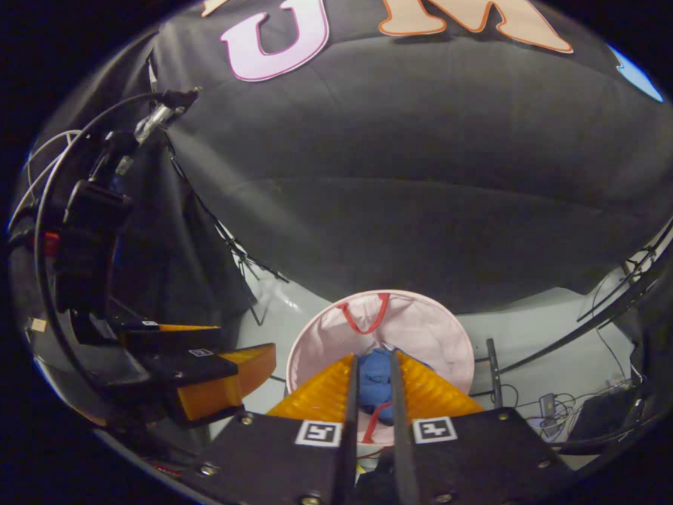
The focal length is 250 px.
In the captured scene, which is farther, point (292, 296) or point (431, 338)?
point (292, 296)

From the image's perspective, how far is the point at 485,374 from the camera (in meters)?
0.616

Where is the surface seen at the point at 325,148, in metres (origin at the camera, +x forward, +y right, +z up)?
(0.437, -0.028, 0.233)

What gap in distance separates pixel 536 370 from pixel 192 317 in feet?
4.549

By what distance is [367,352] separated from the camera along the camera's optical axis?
2.147ft

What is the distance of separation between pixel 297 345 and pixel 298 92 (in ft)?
1.899

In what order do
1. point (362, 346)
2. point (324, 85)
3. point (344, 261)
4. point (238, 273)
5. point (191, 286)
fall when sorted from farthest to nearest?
1. point (238, 273)
2. point (191, 286)
3. point (344, 261)
4. point (362, 346)
5. point (324, 85)

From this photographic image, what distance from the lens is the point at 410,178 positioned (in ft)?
1.342

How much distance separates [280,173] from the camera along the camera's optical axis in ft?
1.738

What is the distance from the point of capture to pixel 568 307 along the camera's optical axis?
63.1cm

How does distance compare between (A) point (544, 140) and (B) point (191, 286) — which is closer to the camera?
(A) point (544, 140)

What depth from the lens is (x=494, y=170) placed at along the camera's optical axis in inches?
12.60

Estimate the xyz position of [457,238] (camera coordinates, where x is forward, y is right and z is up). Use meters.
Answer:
(0.477, 0.263, 0.036)

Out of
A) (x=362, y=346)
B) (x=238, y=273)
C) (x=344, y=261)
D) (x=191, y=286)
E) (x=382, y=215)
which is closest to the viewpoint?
(x=382, y=215)

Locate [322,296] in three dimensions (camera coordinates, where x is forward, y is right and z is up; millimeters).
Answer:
(1005, -60, -213)

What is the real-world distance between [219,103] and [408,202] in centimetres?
54.7

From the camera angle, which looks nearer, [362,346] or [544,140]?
[544,140]

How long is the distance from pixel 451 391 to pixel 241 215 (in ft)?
2.506

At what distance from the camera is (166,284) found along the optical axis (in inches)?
29.47

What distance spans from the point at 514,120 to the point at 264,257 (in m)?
0.873

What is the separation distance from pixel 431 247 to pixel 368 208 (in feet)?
0.610

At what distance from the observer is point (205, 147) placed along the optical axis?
21.76 inches

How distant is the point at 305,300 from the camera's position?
1048 millimetres
